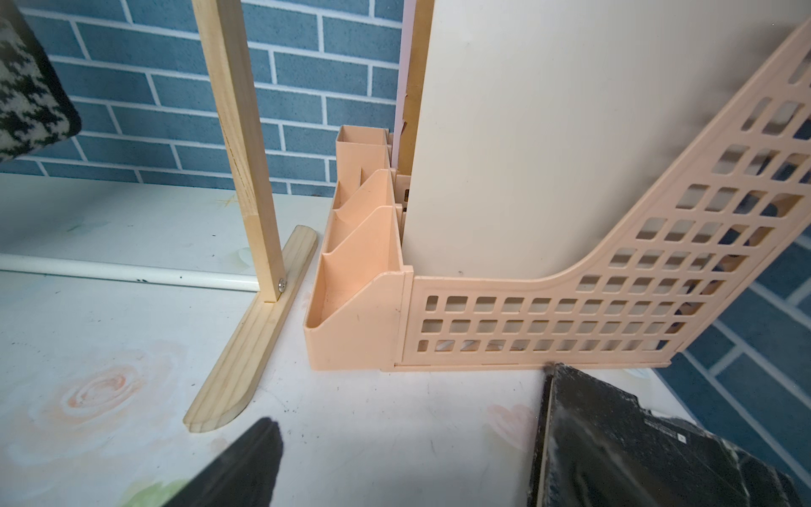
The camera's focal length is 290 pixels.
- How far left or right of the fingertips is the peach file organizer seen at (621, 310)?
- Right 16.0 centimetres.
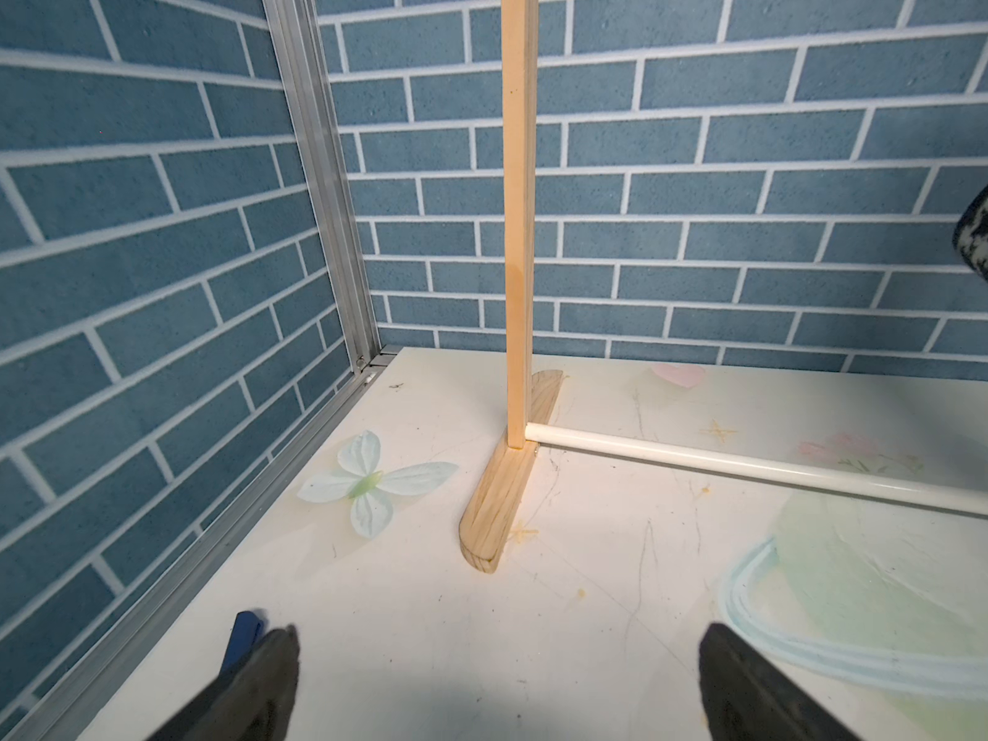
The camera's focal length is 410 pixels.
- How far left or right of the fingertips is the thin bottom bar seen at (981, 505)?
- Right 31.4 centimetres.
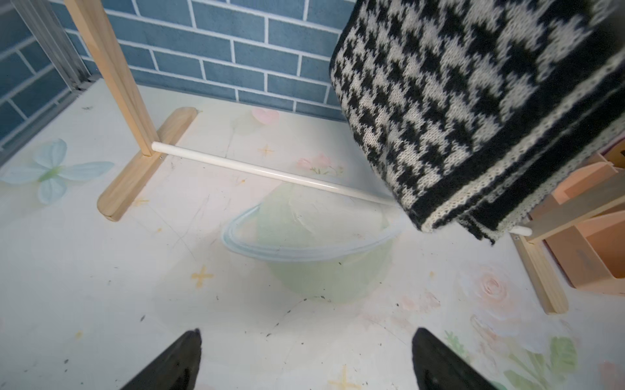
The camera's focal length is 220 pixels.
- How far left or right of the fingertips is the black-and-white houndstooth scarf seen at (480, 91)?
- Right 10.1 centimetres.
